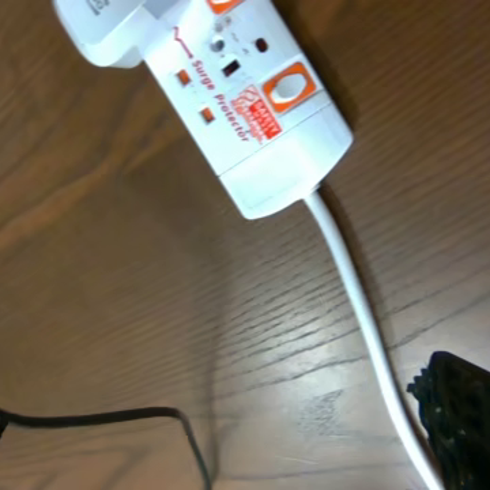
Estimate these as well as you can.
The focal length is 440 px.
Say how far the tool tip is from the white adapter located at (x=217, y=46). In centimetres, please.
17.6 centimetres
